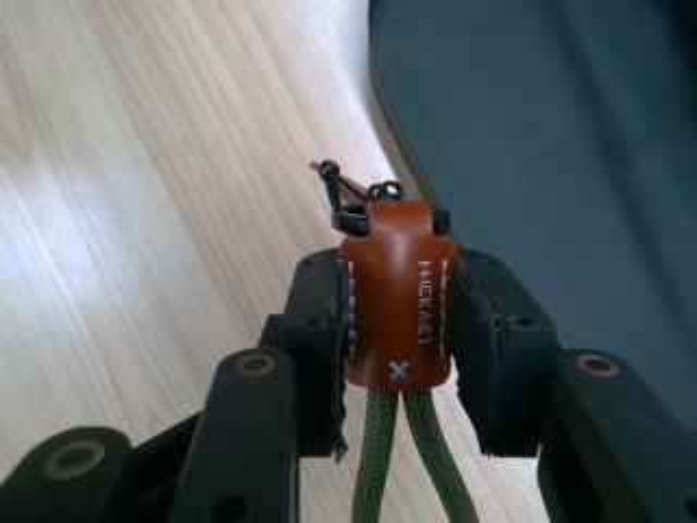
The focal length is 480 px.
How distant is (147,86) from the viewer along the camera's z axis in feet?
0.760

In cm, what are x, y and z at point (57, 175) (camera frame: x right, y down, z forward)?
(-14.2, -4.2, 23.3)

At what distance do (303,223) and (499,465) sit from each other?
0.496 ft

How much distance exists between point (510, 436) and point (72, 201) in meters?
0.233

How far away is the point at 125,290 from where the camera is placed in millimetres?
232

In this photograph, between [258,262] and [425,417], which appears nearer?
[425,417]

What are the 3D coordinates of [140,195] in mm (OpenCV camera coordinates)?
(-101, -32, 232)

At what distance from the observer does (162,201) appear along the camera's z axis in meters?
0.232

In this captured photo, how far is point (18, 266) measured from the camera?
0.767 feet

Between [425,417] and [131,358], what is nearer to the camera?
[425,417]

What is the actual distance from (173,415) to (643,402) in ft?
0.720

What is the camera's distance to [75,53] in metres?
0.233

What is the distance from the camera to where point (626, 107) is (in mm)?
226

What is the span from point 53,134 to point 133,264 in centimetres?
7.6

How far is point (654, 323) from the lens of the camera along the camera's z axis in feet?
0.737

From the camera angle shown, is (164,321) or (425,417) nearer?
(425,417)

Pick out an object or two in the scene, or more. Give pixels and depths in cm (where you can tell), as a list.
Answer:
- small black clasp (353, 201)
- black oval tray (602, 164): 22.6 cm

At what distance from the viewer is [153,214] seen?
23.2cm
